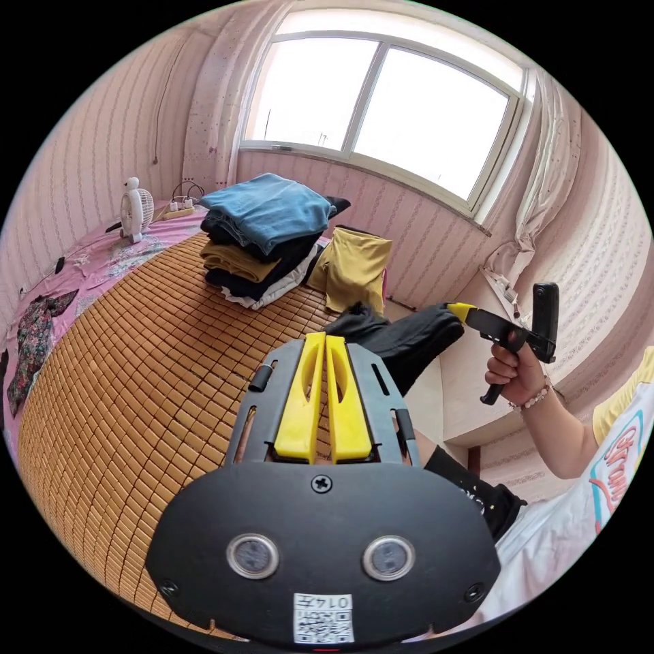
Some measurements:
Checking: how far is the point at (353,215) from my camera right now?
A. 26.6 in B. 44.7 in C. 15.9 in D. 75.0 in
B
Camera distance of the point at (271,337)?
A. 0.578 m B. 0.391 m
B
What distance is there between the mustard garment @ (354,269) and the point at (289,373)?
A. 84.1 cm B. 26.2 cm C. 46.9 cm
C
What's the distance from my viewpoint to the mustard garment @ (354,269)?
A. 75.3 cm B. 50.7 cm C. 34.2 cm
B
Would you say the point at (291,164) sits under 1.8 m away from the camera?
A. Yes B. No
A
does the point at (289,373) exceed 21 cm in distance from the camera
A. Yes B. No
B
